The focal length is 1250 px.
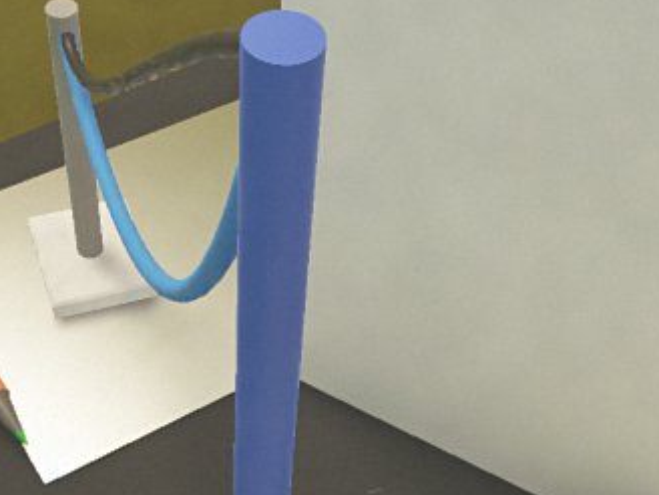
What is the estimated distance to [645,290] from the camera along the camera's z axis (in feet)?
1.826

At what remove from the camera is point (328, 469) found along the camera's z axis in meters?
0.705

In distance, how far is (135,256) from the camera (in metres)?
0.555

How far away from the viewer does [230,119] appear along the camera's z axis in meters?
0.889

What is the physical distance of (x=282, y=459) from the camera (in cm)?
37.9

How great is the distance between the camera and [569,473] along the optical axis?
67.2 centimetres

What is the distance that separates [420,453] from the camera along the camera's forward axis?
716mm

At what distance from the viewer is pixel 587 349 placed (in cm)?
60.0
